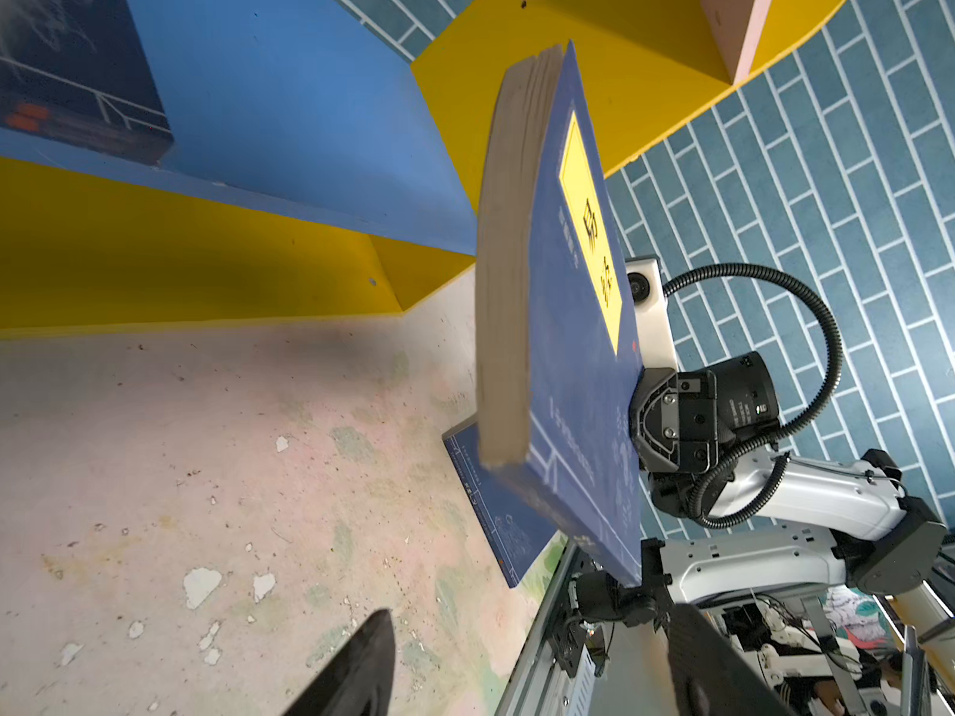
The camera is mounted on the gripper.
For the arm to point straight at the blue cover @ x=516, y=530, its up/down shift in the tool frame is 0.291 m down.
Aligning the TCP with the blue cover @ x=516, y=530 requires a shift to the left.
